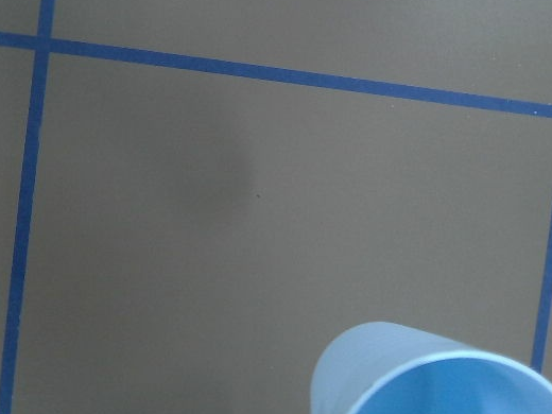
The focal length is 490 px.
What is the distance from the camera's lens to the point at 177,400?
37.8cm

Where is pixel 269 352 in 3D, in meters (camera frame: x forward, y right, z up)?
(0.379, -0.005, -0.111)

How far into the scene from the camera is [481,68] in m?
0.372

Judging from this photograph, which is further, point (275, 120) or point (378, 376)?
point (275, 120)

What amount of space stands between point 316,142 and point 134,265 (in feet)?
0.539

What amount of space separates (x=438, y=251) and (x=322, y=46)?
180 millimetres

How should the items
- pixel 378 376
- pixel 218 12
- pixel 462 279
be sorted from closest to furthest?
pixel 378 376, pixel 218 12, pixel 462 279

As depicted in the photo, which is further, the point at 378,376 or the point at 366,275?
the point at 366,275

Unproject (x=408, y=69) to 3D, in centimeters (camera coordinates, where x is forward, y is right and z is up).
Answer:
(36.9, 10.0, 10.4)

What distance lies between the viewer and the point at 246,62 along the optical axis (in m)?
0.363

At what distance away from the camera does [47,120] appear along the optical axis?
0.359m

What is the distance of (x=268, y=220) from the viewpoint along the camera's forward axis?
14.65 inches

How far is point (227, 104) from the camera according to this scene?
0.365m

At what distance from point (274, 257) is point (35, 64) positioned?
8.84 inches

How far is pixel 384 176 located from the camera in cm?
37.4

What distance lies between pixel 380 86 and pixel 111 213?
0.729 ft

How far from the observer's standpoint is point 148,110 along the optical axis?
0.362m

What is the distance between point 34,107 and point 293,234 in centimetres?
21.1

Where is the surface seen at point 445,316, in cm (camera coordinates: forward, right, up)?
(38.4, 13.2, -8.5)

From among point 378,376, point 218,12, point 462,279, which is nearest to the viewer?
point 378,376

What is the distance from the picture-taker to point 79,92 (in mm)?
359

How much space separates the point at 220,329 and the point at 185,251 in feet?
0.214
